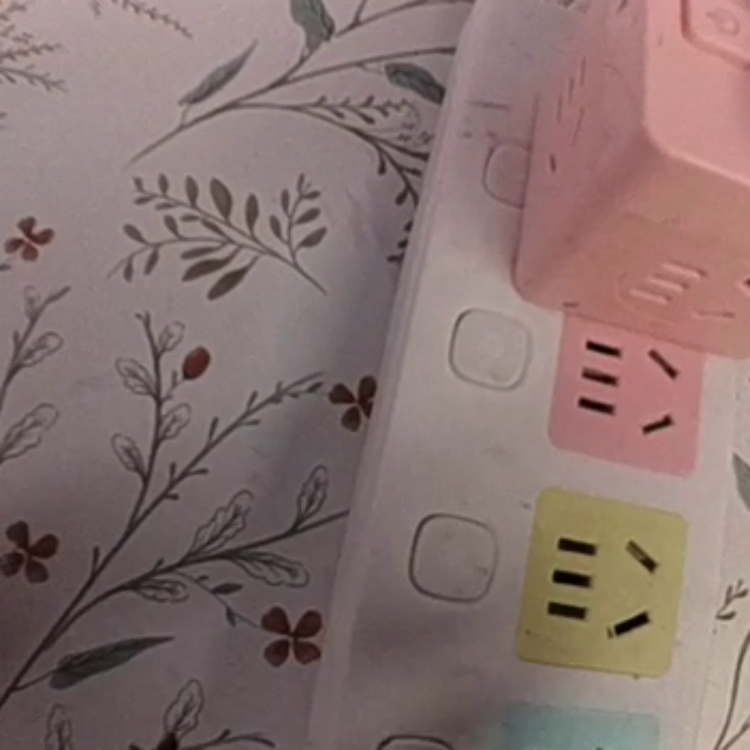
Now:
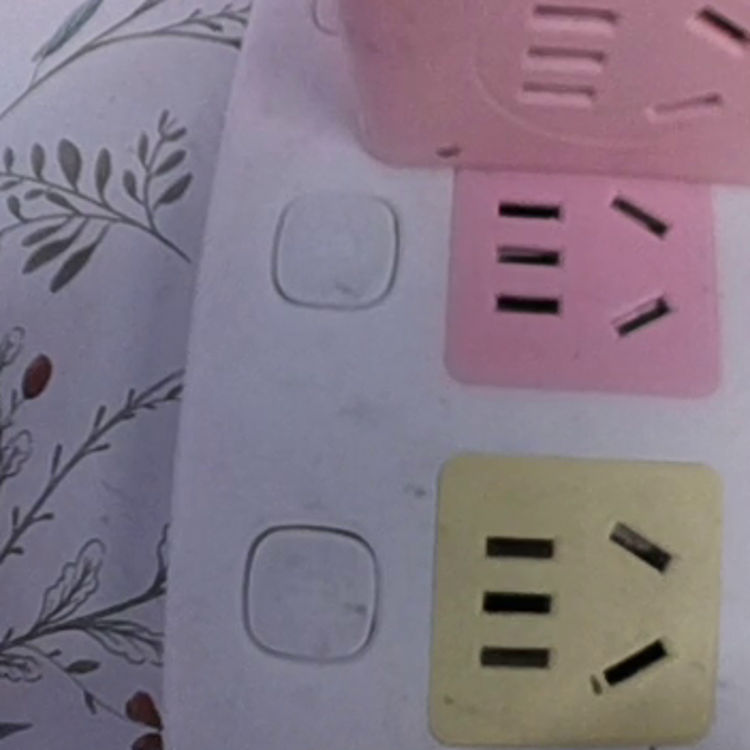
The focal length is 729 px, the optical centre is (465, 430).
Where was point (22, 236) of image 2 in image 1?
[180, 250]
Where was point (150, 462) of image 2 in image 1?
[294, 436]
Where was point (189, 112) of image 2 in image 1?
[320, 178]
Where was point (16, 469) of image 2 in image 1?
[174, 432]
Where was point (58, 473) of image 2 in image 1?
[214, 439]
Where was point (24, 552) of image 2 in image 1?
[179, 498]
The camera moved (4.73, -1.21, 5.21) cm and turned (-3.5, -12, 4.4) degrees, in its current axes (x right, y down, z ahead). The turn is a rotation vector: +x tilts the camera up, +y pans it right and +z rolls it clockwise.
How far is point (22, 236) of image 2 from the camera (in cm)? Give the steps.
Same point in image 1: (180, 250)
Lens distortion: too large to triangulate
Depth ≈ 11.8 cm
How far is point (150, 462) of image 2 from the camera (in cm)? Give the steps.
Same point in image 1: (294, 436)
Lens distortion: too large to triangulate
Depth ≈ 11.2 cm
